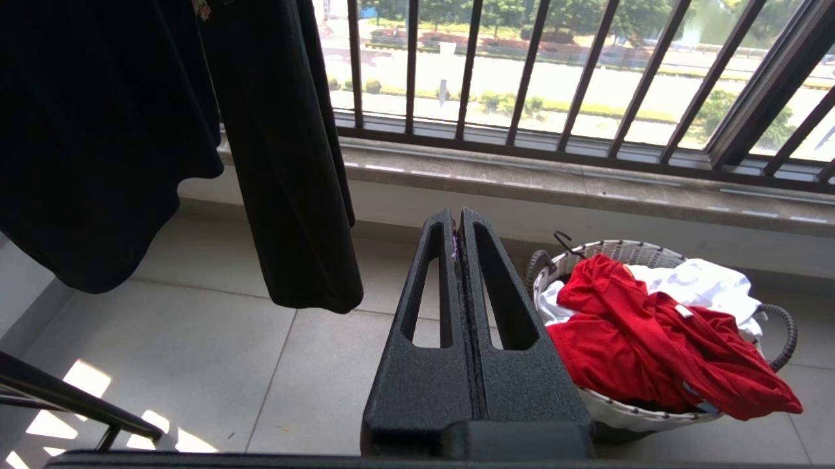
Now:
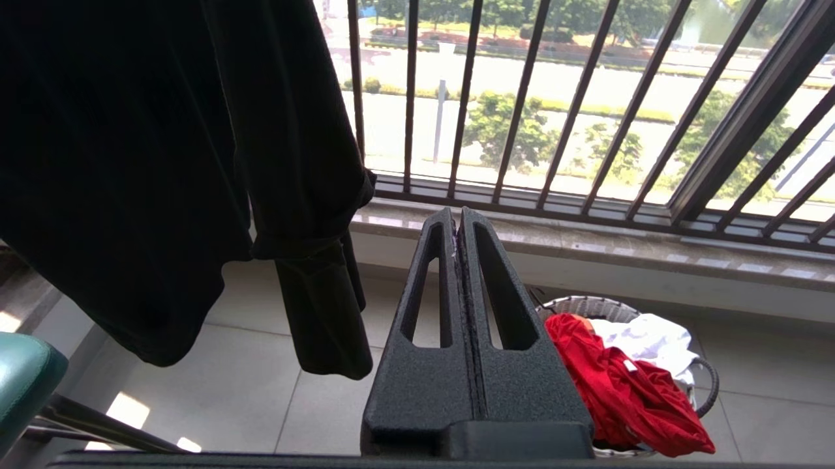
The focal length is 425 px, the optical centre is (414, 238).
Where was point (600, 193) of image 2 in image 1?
[627, 138]
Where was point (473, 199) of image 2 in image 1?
[485, 141]
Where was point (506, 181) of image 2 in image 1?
[521, 125]
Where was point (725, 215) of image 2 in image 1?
[772, 160]
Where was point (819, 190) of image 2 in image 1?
out of view
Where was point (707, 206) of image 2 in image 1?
[750, 151]
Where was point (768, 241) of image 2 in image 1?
[825, 187]
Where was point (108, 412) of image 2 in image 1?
[65, 377]
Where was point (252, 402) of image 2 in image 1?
[231, 370]
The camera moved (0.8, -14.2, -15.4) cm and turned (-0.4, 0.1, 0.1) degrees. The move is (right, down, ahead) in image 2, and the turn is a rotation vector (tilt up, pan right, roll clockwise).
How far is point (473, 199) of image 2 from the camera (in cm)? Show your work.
In image 1: (485, 141)
Lens distortion: small
Corrected for the turn = (485, 141) rotated by (0.4, -0.1, -0.1) degrees = (484, 138)
Parallax in y = 138 - 199 = -61 px
Pixels from centre = 138 - 238 = -100 px
Depth = (focal length * move down - pixels from centre * move ahead) / parallax = (425 * (-14.2) - (-100) * (-15.4)) / (-61) = (-6035 - 1540) / (-61) = -7575 / (-61) = 124.2 cm
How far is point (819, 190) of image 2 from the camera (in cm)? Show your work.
In image 1: out of view, so can't triangulate
Estimated depth ~ 110.8 cm
